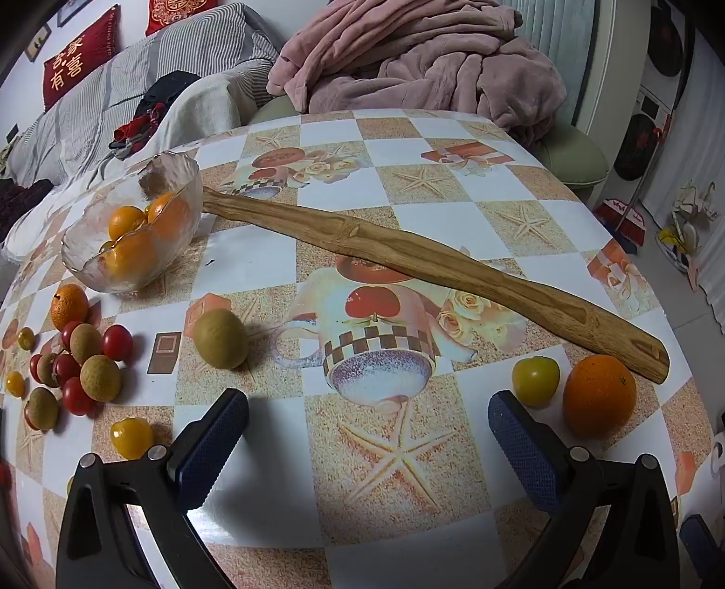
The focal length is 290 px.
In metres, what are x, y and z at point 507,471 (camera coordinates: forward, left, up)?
(0.089, -0.059, -0.071)

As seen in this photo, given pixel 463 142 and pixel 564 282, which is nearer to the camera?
pixel 564 282

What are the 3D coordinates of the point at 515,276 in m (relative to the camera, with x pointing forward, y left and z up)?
(0.143, -0.084, 0.011)

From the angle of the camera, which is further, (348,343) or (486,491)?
(348,343)

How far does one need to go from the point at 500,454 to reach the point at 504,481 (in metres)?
0.012

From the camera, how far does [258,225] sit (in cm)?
18.4

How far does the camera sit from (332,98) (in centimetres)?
45.9

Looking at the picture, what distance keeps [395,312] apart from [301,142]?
0.232m

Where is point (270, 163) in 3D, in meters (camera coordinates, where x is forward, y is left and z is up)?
(0.248, 0.089, 0.127)

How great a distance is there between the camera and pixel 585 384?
3.49 inches

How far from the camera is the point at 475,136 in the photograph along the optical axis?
0.287 metres

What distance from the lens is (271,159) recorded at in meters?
0.254

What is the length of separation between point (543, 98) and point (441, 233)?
54.3 centimetres

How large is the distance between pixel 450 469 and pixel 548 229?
185 millimetres

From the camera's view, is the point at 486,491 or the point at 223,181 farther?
the point at 223,181

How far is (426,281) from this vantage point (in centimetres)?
15.0

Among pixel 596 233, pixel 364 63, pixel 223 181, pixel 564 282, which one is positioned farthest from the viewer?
pixel 364 63

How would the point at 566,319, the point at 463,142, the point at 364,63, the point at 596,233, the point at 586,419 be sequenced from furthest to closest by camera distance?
the point at 364,63
the point at 463,142
the point at 596,233
the point at 566,319
the point at 586,419

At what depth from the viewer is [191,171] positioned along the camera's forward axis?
0.173m

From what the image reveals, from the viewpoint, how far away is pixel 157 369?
0.391 ft

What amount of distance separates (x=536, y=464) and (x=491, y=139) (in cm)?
34.1

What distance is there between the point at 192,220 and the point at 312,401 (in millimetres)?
135

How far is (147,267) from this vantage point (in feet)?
0.448
